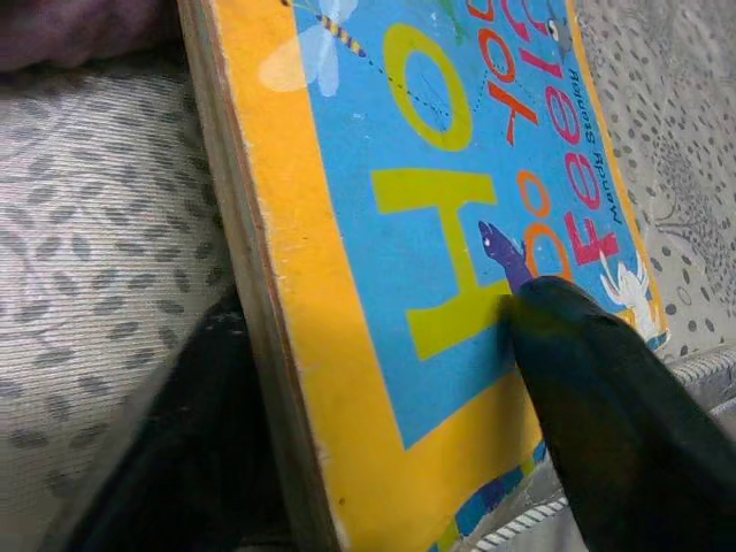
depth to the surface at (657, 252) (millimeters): 180
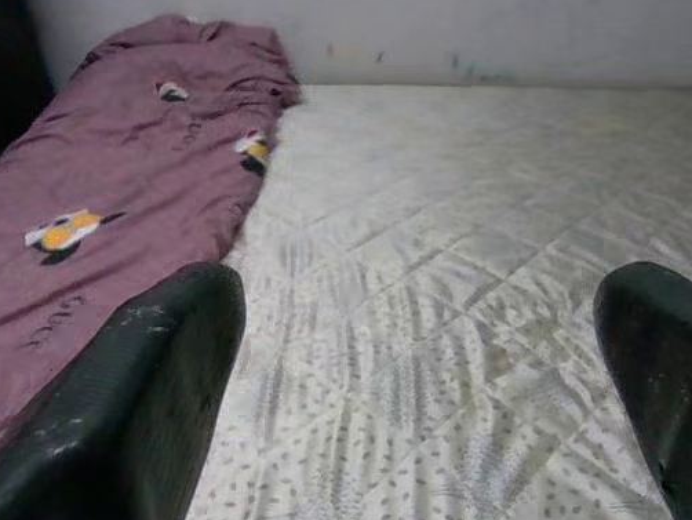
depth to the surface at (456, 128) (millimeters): 1087
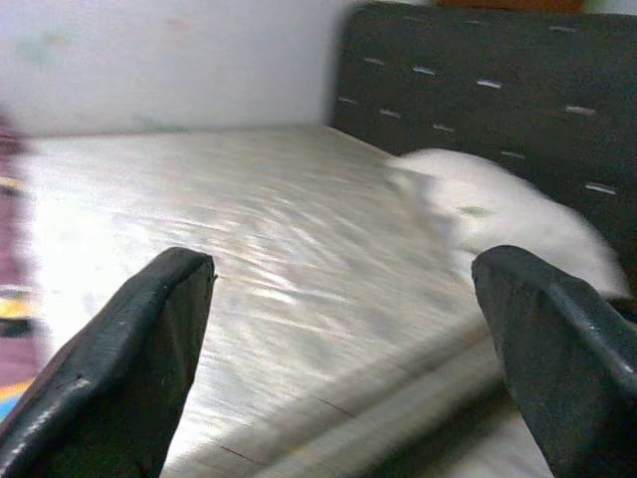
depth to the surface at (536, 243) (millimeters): 855
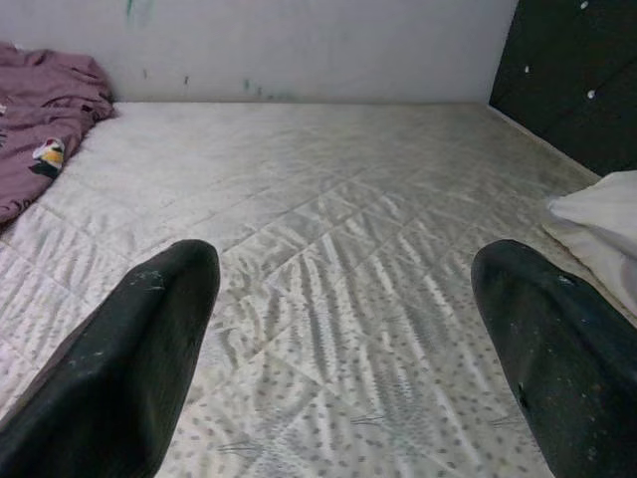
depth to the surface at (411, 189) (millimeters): 859
